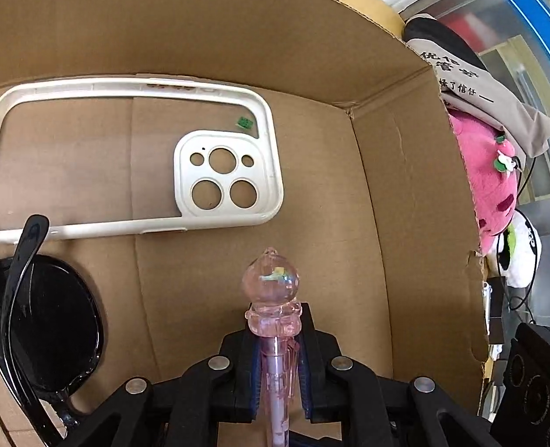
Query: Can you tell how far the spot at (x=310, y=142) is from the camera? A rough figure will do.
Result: 17 centimetres
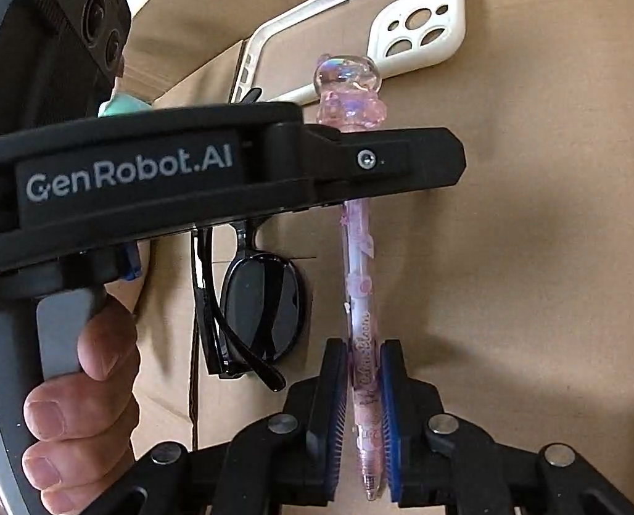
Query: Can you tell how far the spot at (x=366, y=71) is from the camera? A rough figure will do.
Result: 11 centimetres
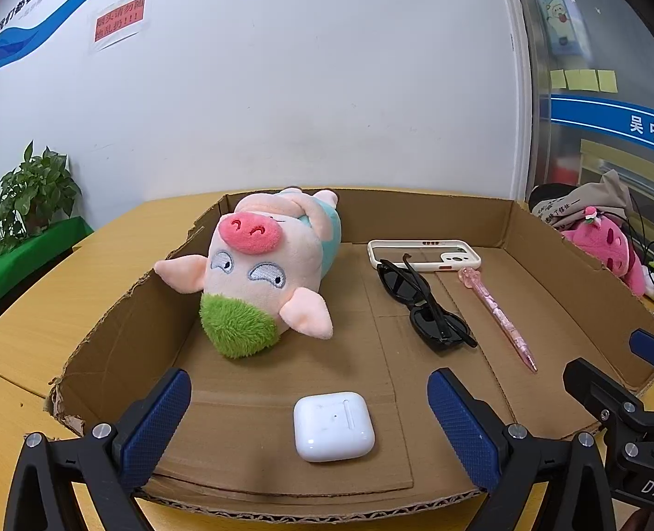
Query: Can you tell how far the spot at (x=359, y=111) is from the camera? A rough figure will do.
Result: 76 centimetres
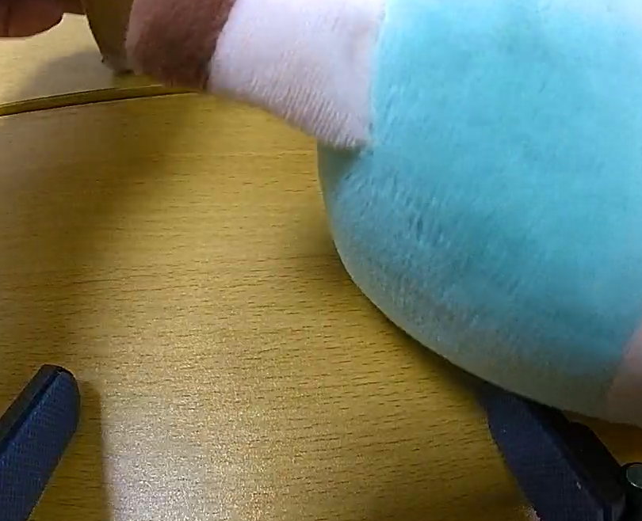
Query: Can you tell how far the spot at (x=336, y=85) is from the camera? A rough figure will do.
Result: 7 centimetres
